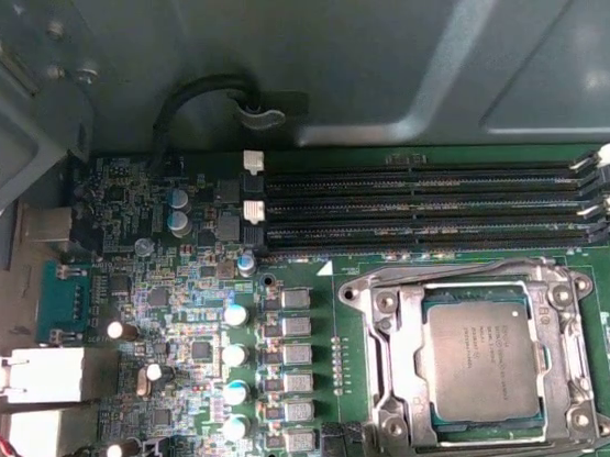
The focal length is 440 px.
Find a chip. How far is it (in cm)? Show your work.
Pixel: (486, 360)
Edge pixels: (474, 301), (482, 421)
Span in pixels = sqrt((482 - 474)^2 + (421 - 301)^2) = 120 px
True span ≈ 4.4 cm
Depth = focal length * true span / span in pixels = 440 * 4.4 / 120 = 16.1 cm
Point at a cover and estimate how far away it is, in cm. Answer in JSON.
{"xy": [558, 363], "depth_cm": 16.3}
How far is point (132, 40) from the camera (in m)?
0.124
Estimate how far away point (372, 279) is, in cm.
17.2
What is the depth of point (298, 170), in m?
0.182
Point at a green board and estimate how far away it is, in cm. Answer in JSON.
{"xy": [289, 236], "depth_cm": 17.6}
